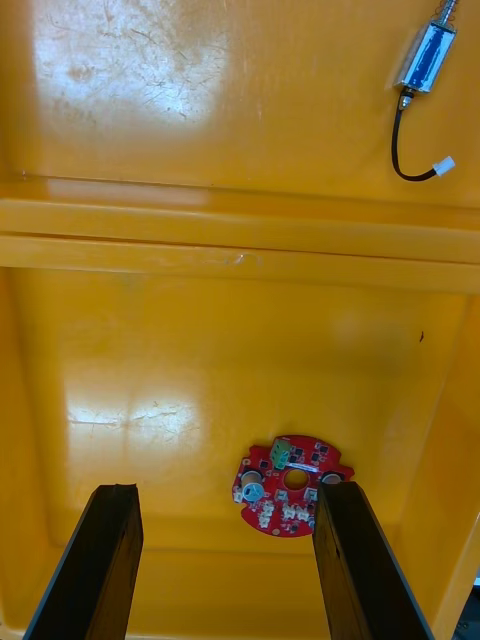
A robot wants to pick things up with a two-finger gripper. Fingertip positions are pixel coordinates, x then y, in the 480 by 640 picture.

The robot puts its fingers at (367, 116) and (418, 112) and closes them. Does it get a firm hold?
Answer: No

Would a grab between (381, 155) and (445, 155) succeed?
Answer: Yes

